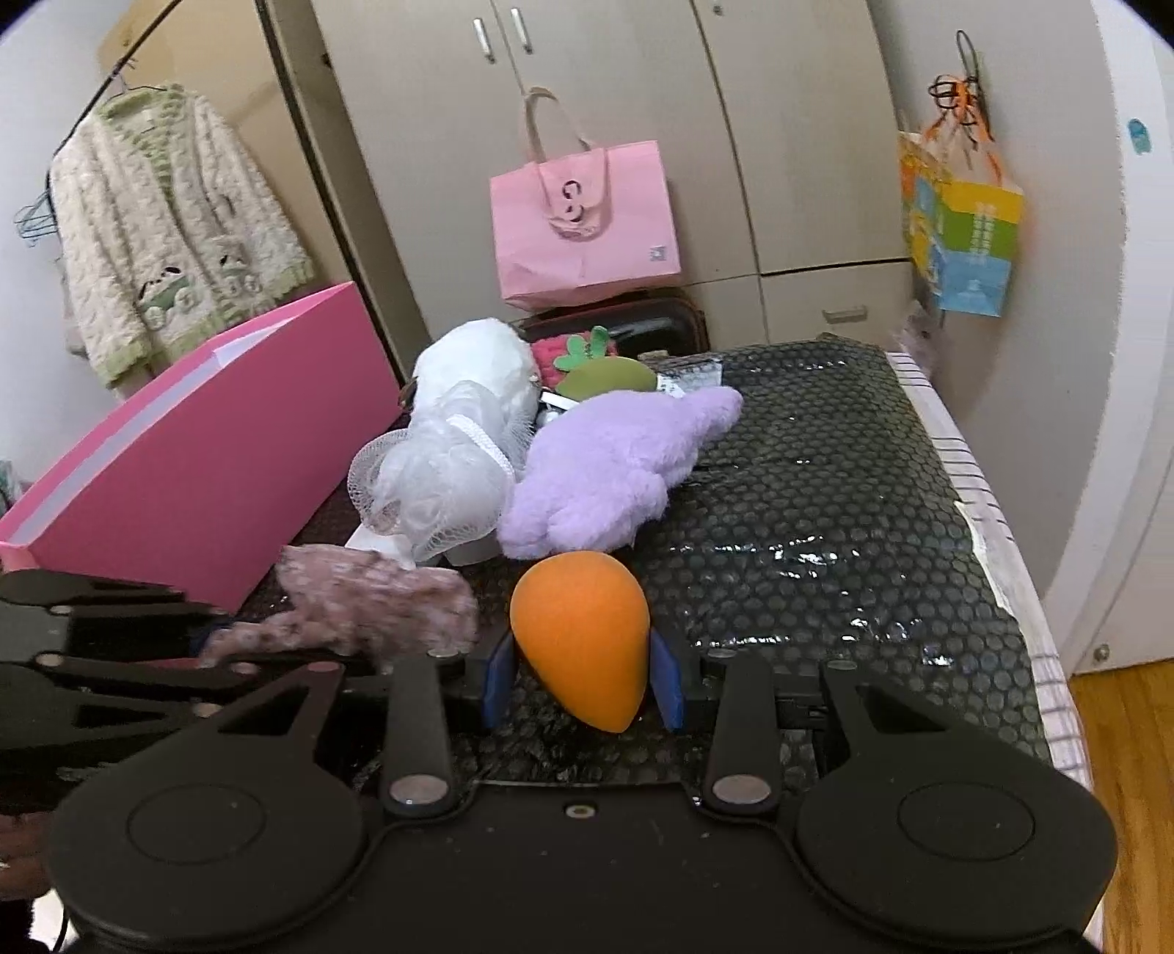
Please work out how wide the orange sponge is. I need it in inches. 1.3 inches
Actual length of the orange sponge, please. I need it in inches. 1.8 inches
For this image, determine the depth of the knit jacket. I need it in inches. 30.6 inches
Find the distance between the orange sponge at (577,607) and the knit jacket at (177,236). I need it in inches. 46.7 inches
